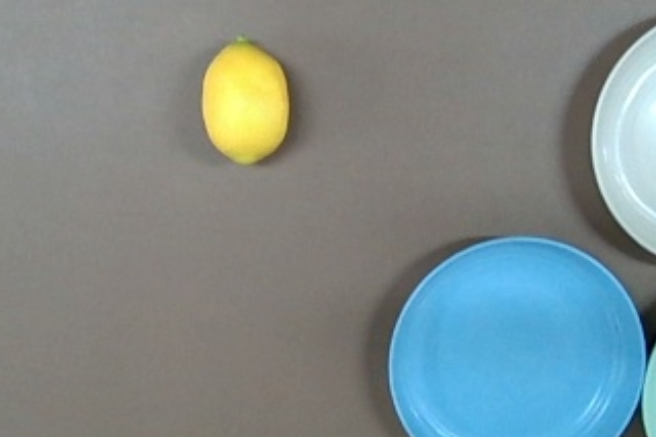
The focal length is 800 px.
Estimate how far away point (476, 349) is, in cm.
62.5
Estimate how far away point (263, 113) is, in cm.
55.9
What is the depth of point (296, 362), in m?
0.63
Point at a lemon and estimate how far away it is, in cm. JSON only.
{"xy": [247, 101], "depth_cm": 55.7}
